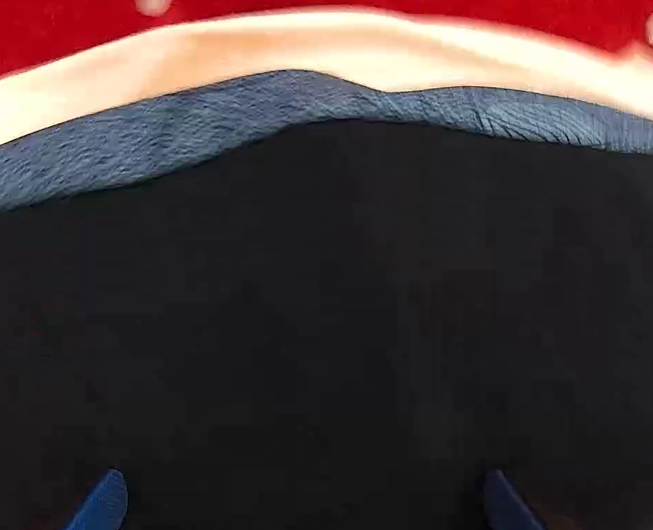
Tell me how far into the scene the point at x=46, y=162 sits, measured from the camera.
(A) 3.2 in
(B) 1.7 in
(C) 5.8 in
C

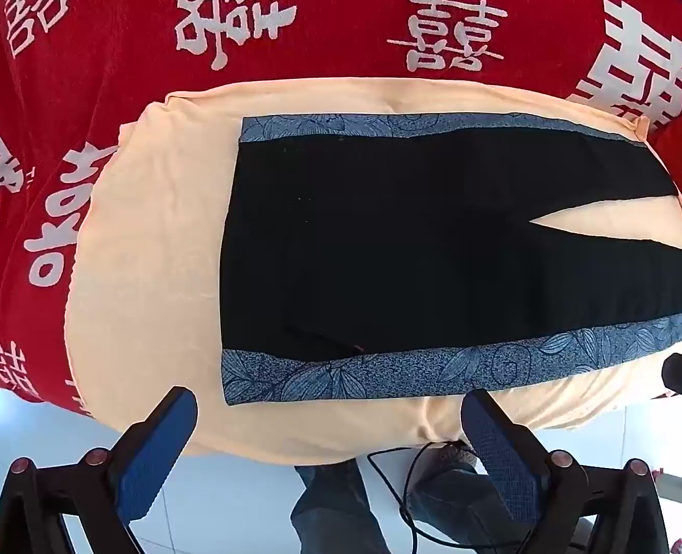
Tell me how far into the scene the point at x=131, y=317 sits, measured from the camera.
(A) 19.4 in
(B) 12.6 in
B

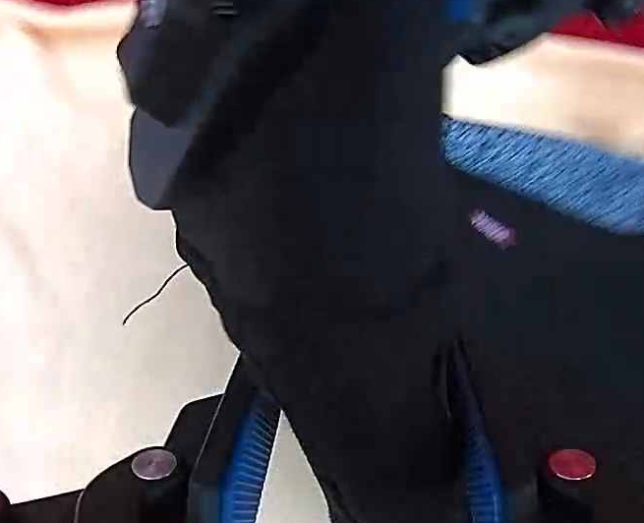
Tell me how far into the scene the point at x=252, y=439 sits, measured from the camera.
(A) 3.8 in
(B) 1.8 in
A

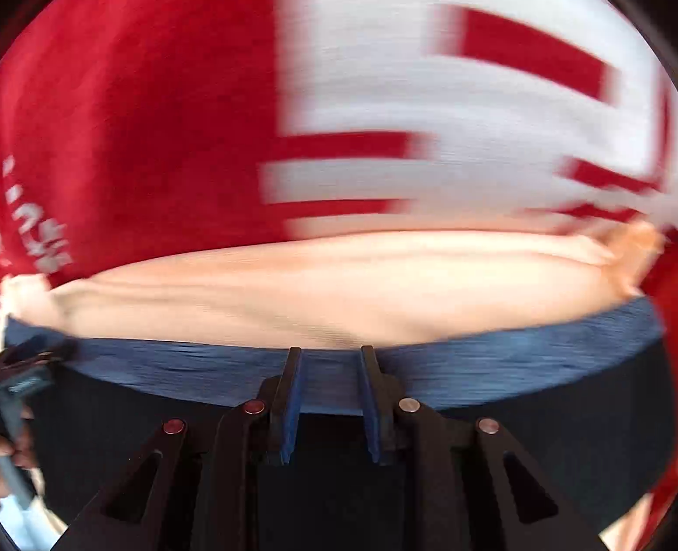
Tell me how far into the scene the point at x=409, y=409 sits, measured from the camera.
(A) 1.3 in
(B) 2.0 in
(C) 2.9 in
C

